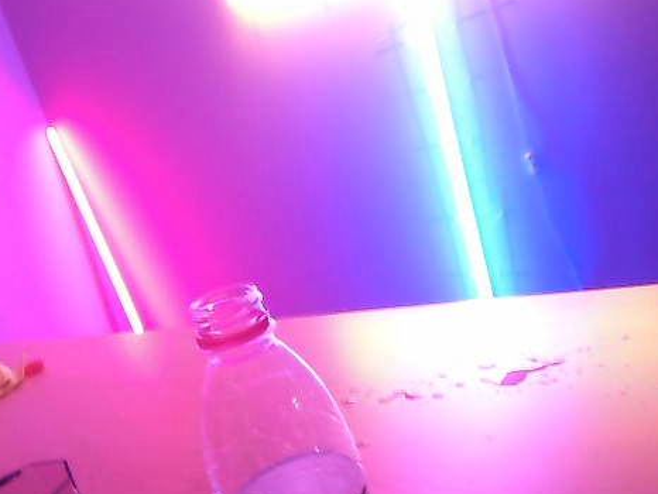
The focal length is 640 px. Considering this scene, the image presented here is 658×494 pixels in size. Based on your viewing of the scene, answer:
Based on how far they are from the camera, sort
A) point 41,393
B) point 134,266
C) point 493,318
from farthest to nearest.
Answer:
1. point 134,266
2. point 41,393
3. point 493,318

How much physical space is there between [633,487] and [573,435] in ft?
0.232

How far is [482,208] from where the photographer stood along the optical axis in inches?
76.66

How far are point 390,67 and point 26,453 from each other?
1.521 meters

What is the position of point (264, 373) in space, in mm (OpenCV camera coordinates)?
(-26, 52, 262)

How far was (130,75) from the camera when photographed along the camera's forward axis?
2.362 metres

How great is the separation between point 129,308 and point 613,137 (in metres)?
1.998

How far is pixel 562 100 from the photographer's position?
5.775 ft

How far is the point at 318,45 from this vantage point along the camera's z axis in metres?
2.006

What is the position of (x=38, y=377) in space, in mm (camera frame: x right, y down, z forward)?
(-462, 208, 1001)

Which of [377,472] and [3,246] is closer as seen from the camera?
[377,472]

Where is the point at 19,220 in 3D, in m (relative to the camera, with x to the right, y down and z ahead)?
(-1.171, -0.099, 2.396)

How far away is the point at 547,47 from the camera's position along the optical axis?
1738 millimetres

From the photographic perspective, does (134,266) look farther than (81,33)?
Yes

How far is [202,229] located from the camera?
2.452 m

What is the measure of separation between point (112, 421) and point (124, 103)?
1.896 m

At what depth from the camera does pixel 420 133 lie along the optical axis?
1.948 meters

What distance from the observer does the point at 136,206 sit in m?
2.568

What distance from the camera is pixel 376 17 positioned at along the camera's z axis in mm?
1902

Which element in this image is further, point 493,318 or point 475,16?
point 475,16

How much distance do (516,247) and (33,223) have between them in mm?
1780

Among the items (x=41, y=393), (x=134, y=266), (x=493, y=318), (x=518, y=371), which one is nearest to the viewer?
(x=518, y=371)

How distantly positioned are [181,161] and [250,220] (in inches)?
13.73
